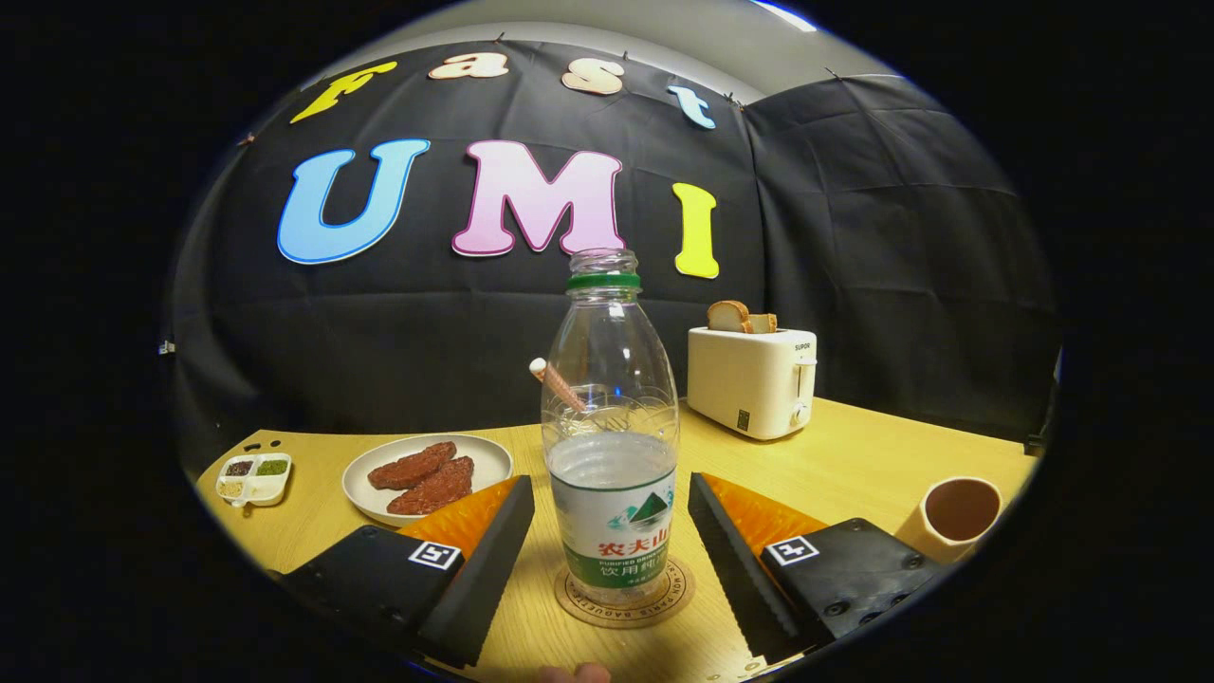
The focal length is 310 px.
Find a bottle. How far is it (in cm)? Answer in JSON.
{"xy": [610, 427], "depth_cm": 11.7}
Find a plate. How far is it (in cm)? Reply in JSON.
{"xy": [489, 457], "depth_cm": 32.9}
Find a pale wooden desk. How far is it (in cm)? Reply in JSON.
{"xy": [835, 465], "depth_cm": 29.2}
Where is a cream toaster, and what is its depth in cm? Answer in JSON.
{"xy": [754, 379], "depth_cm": 37.8}
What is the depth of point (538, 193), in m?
0.510
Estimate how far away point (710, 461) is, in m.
0.342
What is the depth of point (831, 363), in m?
0.794
